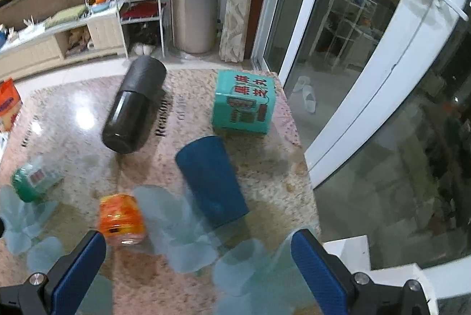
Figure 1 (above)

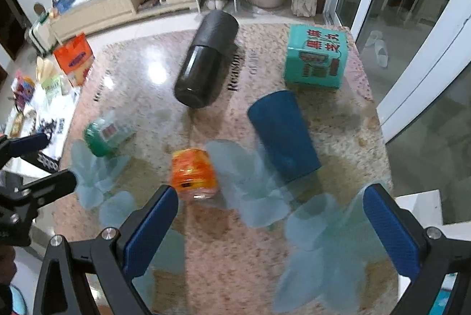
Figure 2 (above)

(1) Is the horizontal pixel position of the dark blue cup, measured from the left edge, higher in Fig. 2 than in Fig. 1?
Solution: yes
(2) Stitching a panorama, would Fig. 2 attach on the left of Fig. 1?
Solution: yes
